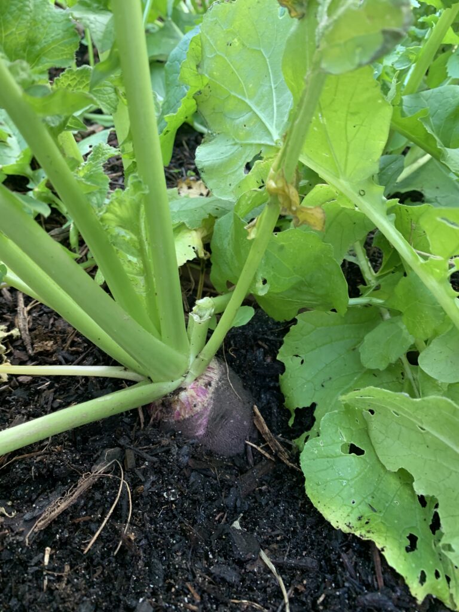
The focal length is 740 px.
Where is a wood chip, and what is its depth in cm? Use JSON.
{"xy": [272, 439], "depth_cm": 60.5}
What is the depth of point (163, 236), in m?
0.519
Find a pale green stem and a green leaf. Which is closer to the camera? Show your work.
Pale green stem: at (269, 211), depth ≈ 50.3 cm
Green leaf: at (178, 91), depth ≈ 62.5 cm
Compare the depths: 50.3 < 62.5
Closer to the camera: pale green stem
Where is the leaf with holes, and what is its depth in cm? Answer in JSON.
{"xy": [329, 359], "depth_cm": 62.1}
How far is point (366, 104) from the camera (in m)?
0.504
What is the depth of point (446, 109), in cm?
63.0
